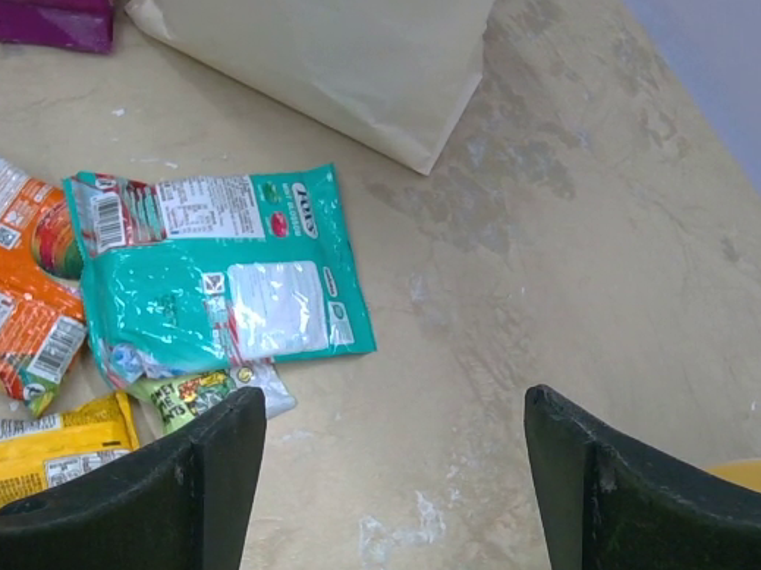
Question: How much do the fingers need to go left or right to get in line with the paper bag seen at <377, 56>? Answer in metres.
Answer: Looks like 0.011 m to the left.

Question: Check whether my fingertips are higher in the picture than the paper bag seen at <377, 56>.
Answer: No.

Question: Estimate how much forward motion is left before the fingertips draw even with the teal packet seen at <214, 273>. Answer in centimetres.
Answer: I'd say 16.5 cm.

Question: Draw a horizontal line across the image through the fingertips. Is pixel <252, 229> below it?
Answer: No.

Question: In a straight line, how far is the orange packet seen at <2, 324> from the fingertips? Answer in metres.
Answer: 0.272 m from the fingertips.

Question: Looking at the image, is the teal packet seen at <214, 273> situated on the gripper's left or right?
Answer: Looks like left.

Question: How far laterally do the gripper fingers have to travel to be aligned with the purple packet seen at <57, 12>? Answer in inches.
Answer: Roughly 9.0 in to the left for the purple packet seen at <57, 12>.

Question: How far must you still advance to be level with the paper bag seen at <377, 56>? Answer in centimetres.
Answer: 27.4 cm more.

